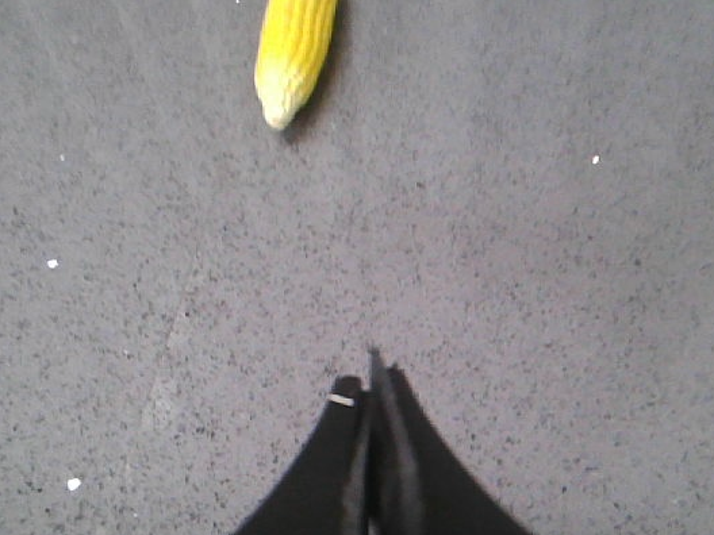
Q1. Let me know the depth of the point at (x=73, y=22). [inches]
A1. 21.3 in

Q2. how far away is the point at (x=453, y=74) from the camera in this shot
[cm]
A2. 46.3 cm

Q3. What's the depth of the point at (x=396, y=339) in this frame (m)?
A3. 0.328 m

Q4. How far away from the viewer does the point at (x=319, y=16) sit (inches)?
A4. 17.9 in

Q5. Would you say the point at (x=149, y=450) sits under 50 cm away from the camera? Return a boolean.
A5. true

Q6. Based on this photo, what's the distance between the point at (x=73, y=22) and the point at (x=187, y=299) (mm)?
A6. 321 mm

